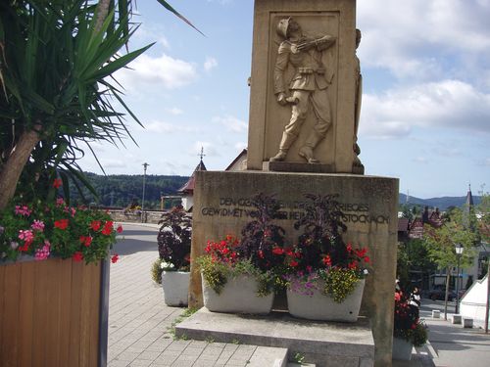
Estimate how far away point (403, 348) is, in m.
8.195
